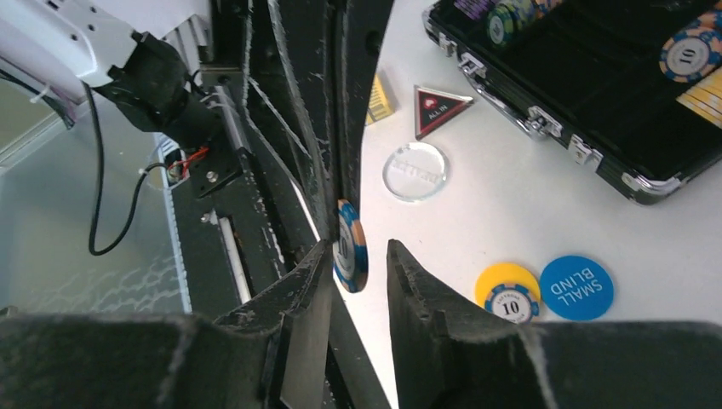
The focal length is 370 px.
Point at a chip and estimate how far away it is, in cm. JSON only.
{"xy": [690, 55], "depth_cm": 28.9}
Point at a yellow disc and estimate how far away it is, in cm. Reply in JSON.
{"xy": [505, 272], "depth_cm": 30.0}
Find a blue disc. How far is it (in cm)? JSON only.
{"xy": [575, 281], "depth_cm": 27.8}
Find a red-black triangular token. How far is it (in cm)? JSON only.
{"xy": [439, 106], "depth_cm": 39.0}
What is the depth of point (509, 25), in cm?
35.8
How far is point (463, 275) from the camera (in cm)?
31.6
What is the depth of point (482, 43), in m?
0.389
